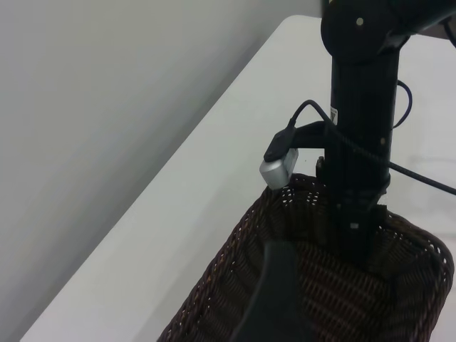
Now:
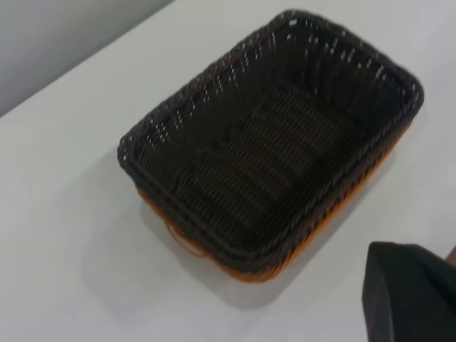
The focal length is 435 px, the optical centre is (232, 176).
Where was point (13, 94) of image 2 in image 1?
[28, 318]
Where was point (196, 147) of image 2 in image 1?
out of view
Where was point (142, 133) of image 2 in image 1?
out of view
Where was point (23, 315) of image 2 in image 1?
out of view
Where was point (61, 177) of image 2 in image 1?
out of view
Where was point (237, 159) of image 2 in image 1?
out of view
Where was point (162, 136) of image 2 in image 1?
out of view
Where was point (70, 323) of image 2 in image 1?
out of view
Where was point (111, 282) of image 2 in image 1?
out of view
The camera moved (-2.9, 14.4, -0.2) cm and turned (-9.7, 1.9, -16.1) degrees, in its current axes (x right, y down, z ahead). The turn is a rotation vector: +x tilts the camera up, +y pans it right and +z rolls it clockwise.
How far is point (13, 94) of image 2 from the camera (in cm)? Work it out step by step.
Same point in image 1: (28, 318)
Lens distortion: small
Without the rotation = (28, 318) rotated by (9.7, -1.9, 16.1) degrees = (-5, 180)
Disparity in y = 180 - 94 = 86 px
Pixels from centre = 180 - 176 = 4 px
Depth = (focal length · move down - pixels from centre · move ahead) / disparity = (435 · 14.4 - 4 · (-0.2)) / 86 = (6264 - (-0.8)) / 86 = 6264.8 / 86 = 72.8 cm
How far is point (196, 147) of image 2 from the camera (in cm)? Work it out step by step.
Same point in image 1: out of view, so can't triangulate
Estimated depth ≈ 58.2 cm
